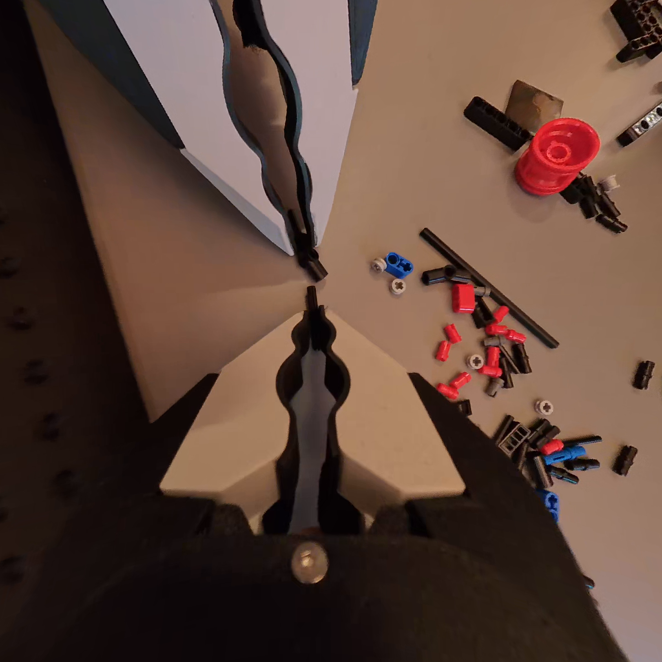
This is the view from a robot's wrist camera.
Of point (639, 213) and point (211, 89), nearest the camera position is point (211, 89).
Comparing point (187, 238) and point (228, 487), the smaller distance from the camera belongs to point (228, 487).
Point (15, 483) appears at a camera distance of ten centimetres.
